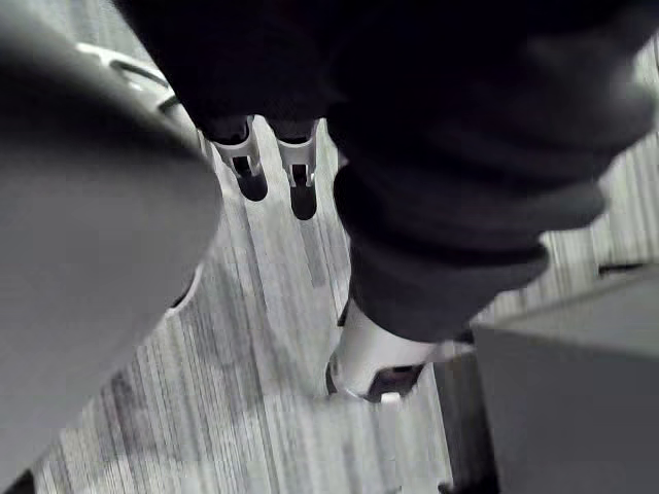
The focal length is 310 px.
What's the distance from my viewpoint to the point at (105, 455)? That's 49.4 centimetres.
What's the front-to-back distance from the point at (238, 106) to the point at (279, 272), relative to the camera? The gap is 46.6 centimetres.
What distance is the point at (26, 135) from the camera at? That's 7.7 centimetres.
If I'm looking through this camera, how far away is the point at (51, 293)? Roughly 9.6 centimetres from the viewpoint.
